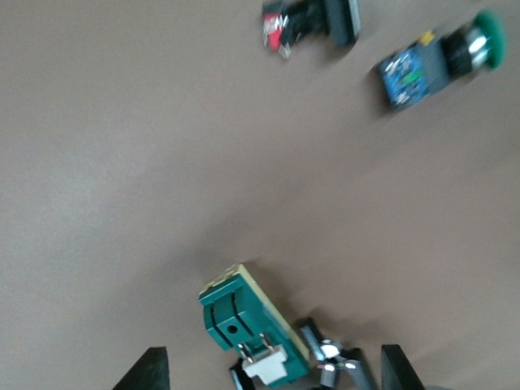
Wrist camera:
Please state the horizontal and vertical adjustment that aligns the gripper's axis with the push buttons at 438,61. right by 104 mm and up by 155 mm
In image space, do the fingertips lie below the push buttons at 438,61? yes
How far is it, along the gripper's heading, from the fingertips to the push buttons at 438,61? 92 mm
